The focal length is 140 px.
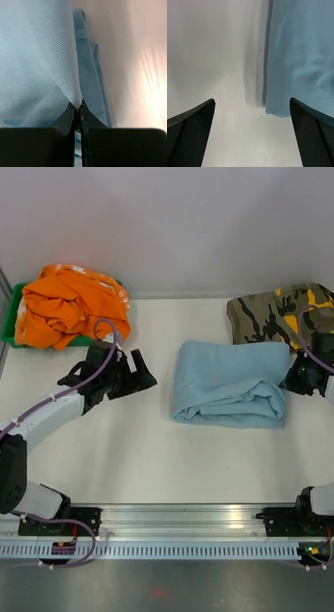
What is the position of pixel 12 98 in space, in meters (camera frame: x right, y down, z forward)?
(-0.123, 0.026, 0.232)

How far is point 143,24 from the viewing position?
0.584ft

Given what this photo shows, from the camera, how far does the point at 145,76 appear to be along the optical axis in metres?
0.197

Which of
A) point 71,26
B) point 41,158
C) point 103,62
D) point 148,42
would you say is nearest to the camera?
point 41,158

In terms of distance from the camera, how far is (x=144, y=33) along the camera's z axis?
0.594 ft

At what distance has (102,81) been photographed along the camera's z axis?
0.697 feet

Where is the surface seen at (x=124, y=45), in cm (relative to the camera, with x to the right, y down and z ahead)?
(5.8, -5.4, 19.3)

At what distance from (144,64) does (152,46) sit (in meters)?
0.027

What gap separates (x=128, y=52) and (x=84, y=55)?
6.3cm

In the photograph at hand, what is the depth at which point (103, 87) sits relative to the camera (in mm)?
214

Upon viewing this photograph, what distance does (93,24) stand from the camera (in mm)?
197

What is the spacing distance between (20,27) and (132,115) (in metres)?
0.213

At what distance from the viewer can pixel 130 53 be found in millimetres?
194

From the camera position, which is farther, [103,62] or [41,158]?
[103,62]

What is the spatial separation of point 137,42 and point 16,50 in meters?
0.178

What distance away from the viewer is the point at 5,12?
19.0 centimetres

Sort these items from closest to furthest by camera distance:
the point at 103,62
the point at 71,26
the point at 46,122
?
the point at 71,26 < the point at 46,122 < the point at 103,62

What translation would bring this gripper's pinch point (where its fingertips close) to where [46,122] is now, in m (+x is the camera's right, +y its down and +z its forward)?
(-0.036, 0.025, 0.008)

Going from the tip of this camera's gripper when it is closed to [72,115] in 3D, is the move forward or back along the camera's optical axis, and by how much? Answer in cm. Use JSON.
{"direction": "back", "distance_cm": 4.8}

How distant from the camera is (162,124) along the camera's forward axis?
20.9 centimetres

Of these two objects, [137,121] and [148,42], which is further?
[137,121]

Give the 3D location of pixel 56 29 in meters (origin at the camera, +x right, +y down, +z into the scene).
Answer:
(-0.025, -0.049, 0.122)

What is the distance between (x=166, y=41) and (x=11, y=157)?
20.3cm

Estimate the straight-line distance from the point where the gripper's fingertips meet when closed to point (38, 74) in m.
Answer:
0.090

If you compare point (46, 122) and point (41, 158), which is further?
point (46, 122)

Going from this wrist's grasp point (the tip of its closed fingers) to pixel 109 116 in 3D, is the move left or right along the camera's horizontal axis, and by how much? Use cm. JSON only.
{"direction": "right", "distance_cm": 5.0}
